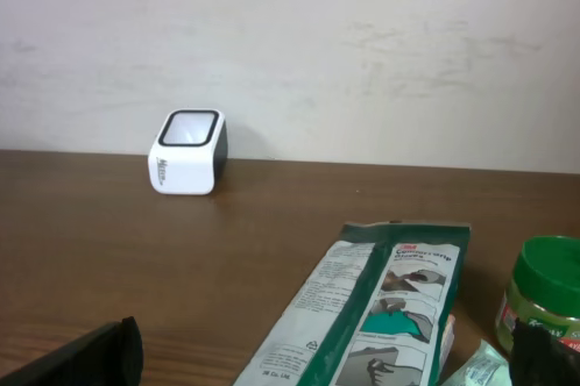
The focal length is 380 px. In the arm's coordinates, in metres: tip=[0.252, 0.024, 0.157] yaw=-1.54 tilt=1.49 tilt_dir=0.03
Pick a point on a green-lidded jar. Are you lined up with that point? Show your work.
Green-lidded jar: at (568, 285)
Spot straight below the gripper: below the image
Error right in the image ≈ 0.162 m
Error up in the image ≈ 0.121 m
Image right, in the arm's axes = (cos(yaw), sin(yaw)) = (cos(-1.54), sin(-1.54)) = (0.031, -1.000)
Image up, in the arm's axes = (-sin(yaw), cos(yaw)) = (1.000, 0.031)
Move = error right × image right + error up × image up = 0.162 × (0.031, -1.000) + 0.121 × (1.000, 0.031) = (0.126, -0.158) m
New position = tip + move = (0.252, 0.024) + (0.126, -0.158) = (0.378, -0.134) m
Distance to move = √(0.126² + (-0.158)²) = 0.202 m
Lined up (within 0.02 m)? 0.202 ≥ 0.02, so no
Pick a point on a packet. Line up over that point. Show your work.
Packet: at (344, 364)
Spot straight below the gripper: below the image
Error right in the image ≈ 0.017 m
Error up in the image ≈ 0.104 m
Image right, in the arm's axes = (cos(yaw), sin(yaw)) = (cos(-1.54), sin(-1.54)) = (0.031, -1.000)
Image up, in the arm's axes = (-sin(yaw), cos(yaw)) = (1.000, 0.031)
Move = error right × image right + error up × image up = 0.017 × (0.031, -1.000) + 0.104 × (1.000, 0.031) = (0.105, -0.014) m
New position = tip + move = (0.252, 0.024) + (0.105, -0.014) = (0.357, 0.010) m
Distance to move = √(0.105² + (-0.014)²) = 0.106 m
Lined up already (within 0.02 m)? 0.106 ≥ 0.02, so no
